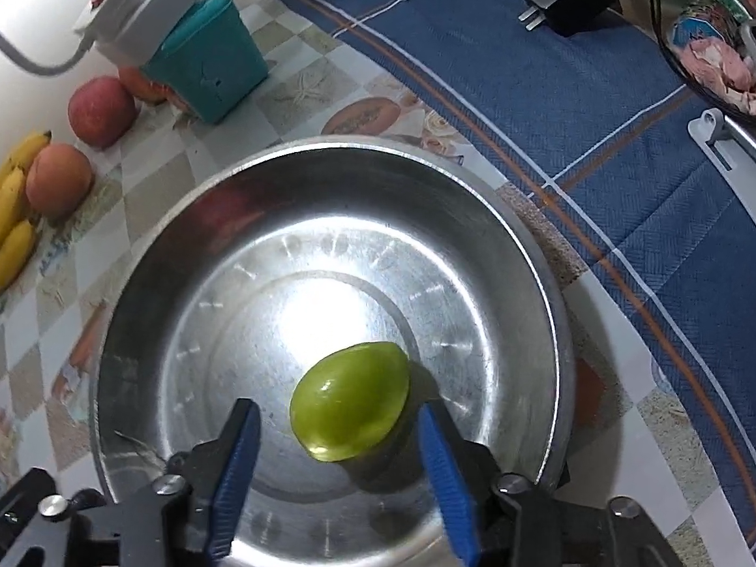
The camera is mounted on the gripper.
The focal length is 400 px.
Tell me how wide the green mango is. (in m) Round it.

0.05 m.

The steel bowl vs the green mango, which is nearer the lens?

The green mango.

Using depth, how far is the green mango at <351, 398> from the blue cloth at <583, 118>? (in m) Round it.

0.20 m.

